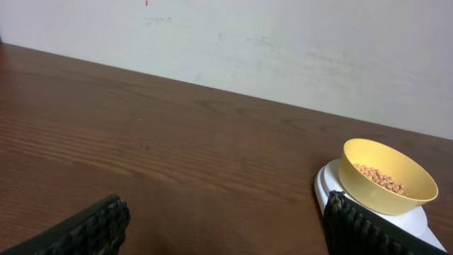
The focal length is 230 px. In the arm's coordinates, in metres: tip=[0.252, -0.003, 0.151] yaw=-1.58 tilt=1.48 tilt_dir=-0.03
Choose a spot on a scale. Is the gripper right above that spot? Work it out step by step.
Scale: pixel (411, 222)
Going straight down, the gripper lands: below the picture
Error right in the picture ≈ 0.270 m
Error up in the picture ≈ 0.124 m
Picture right, in the arm's axes = (cos(yaw), sin(yaw)) = (cos(-1.58), sin(-1.58)) = (-0.009, -1.000)
Picture up, in the arm's axes = (-sin(yaw), cos(yaw)) = (1.000, -0.009)
Move = error right × picture right + error up × picture up = 0.270 × (-0.009, -1.000) + 0.124 × (1.000, -0.009) = (0.122, -0.271) m
Goal = tip + move = (0.252, -0.003) + (0.122, -0.271) = (0.374, -0.274) m
Distance to move = √(0.122² + (-0.271)²) = 0.297 m
Lined up (within 0.02 m)? 0.297 ≥ 0.02, so no
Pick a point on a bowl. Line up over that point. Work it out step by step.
Bowl: pixel (367, 152)
Going straight down, the gripper lands: below the picture
Error right in the picture ≈ 0.241 m
Error up in the picture ≈ 0.221 m
Picture right, in the arm's axes = (cos(yaw), sin(yaw)) = (cos(-1.58), sin(-1.58)) = (-0.009, -1.000)
Picture up, in the arm's axes = (-sin(yaw), cos(yaw)) = (1.000, -0.009)
Move = error right × picture right + error up × picture up = 0.241 × (-0.009, -1.000) + 0.221 × (1.000, -0.009) = (0.219, -0.243) m
Goal = tip + move = (0.252, -0.003) + (0.219, -0.243) = (0.471, -0.246) m
Distance to move = √(0.219² + (-0.243)²) = 0.327 m
Lined up to begin with (within 0.02 m)? 0.327 ≥ 0.02, so no
